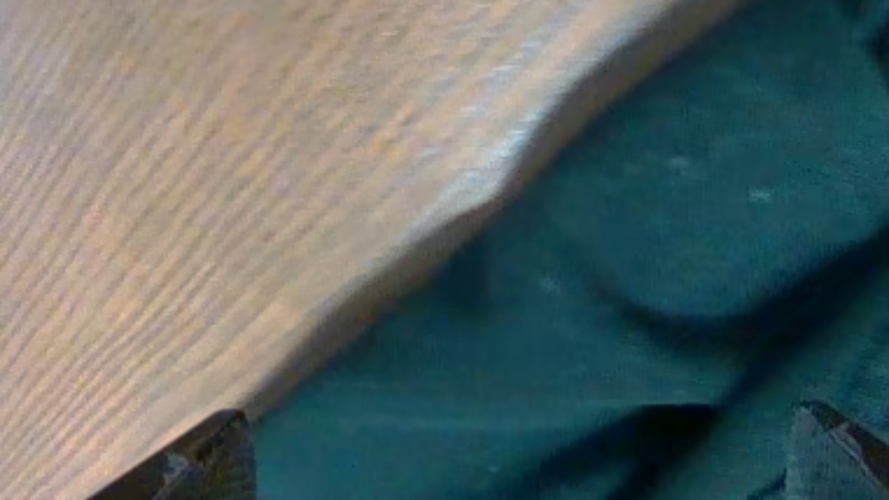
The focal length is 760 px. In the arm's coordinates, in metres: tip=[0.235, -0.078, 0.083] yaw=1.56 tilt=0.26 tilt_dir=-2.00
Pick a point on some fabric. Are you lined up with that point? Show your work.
Fabric: pixel (831, 227)
Where the gripper would land: (596, 253)
Offset right in the picture: about 0.046 m
Offset up in the picture: about 0.008 m
Picture right, in the arm's axes = (cos(yaw), sin(yaw)) = (cos(1.56), sin(1.56)) = (0.011, 1.000)
Picture up, in the arm's axes = (-sin(yaw), cos(yaw)) = (-1.000, 0.011)
Move = offset right * picture right + offset up * picture up = 0.046 * (0.011, 1.000) + 0.008 * (-1.000, 0.011) = (-0.007, 0.046) m
Target = tip + move = (0.235, -0.078) + (-0.007, 0.046) = (0.228, -0.032) m
Distance to move = sqrt((-0.007)^2 + 0.046^2) = 0.047 m
Lined up (within 0.02 m)? 0.047 >= 0.02, so no
